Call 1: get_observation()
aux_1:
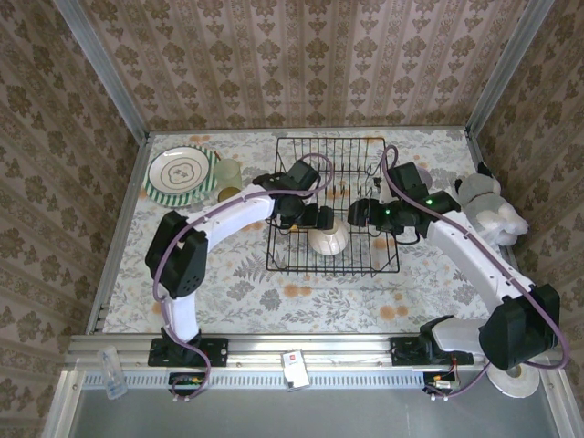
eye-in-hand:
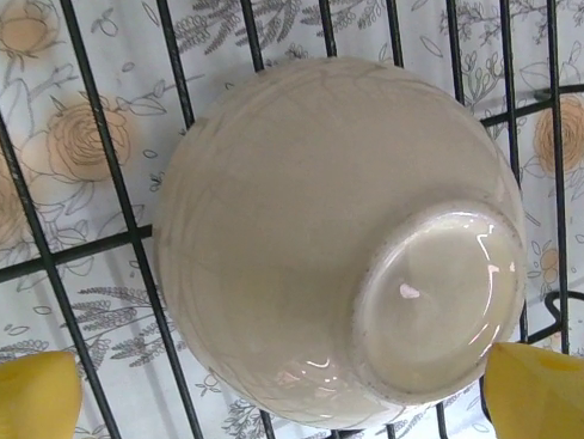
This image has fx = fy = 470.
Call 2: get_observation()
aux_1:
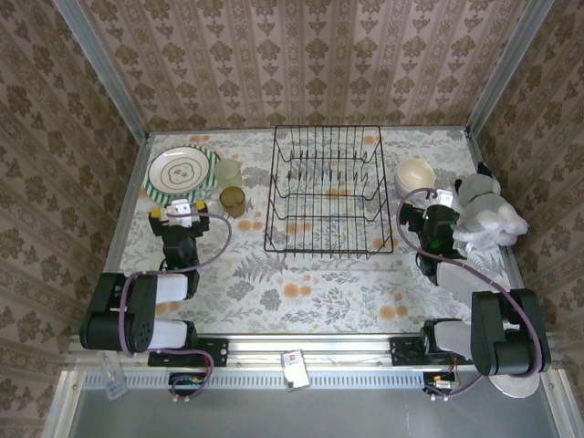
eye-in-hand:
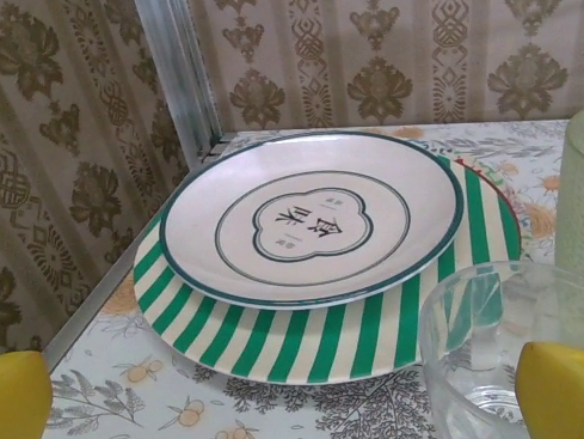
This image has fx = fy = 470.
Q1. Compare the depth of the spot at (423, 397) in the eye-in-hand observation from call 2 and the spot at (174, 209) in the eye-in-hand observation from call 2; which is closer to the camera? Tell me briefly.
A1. The spot at (423, 397) in the eye-in-hand observation from call 2 sits closer.

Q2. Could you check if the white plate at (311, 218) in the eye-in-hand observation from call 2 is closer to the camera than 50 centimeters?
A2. Yes

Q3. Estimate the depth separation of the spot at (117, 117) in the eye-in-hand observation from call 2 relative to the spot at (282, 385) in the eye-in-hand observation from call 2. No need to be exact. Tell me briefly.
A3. Depth difference is 20 centimeters.

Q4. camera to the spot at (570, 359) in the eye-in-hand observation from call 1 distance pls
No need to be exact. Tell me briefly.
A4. About 8 centimeters.

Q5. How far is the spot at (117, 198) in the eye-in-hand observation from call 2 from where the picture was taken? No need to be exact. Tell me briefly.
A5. Approximately 45 centimeters.

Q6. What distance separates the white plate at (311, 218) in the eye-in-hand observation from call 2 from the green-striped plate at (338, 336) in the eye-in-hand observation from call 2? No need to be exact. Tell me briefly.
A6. Approximately 10 centimeters.

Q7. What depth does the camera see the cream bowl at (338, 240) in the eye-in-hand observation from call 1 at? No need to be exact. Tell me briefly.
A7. The cream bowl at (338, 240) in the eye-in-hand observation from call 1 sits about 10 centimeters away.

